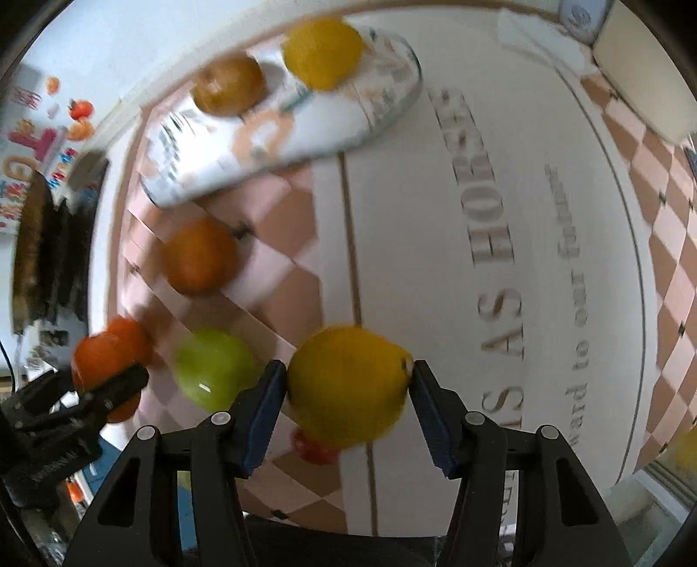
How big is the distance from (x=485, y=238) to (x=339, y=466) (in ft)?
0.63

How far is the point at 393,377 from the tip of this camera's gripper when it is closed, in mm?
33

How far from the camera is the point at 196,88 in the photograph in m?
0.15

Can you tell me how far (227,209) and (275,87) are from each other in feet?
0.41

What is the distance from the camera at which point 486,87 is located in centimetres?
14.3

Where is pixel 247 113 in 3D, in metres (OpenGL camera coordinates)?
(-0.092, 0.169, -0.195)

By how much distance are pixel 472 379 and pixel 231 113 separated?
292 millimetres

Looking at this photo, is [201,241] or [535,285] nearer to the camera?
[535,285]

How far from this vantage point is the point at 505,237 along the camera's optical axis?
0.15 metres

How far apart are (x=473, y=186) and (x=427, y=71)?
114 millimetres

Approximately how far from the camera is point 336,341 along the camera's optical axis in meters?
0.11

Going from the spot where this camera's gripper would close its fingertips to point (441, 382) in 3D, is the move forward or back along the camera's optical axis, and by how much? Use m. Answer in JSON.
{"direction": "forward", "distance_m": 0.029}

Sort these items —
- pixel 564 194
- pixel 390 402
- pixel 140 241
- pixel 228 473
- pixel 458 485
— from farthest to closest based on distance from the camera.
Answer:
pixel 140 241
pixel 458 485
pixel 564 194
pixel 390 402
pixel 228 473

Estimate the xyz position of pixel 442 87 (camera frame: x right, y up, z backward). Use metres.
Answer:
(0.074, 0.163, -0.153)

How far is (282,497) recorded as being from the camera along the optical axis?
7.54 inches

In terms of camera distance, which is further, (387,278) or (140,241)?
(140,241)

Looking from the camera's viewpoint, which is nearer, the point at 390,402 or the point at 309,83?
the point at 390,402

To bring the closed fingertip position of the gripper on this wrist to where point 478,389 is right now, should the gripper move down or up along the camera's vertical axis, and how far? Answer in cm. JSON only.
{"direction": "down", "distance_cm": 2.3}

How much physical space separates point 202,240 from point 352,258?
104 millimetres

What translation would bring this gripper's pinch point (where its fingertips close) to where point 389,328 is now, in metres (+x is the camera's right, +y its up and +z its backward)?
(0.026, 0.016, -0.039)

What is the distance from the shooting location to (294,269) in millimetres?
187

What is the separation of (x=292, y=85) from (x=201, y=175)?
118 millimetres

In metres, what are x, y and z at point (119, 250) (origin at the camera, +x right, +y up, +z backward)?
(-0.315, 0.064, -0.268)

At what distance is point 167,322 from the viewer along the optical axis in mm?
229

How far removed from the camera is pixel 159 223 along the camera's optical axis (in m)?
0.24

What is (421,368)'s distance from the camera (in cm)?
10.2

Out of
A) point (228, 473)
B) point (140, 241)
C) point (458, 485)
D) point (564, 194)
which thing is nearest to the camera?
point (228, 473)
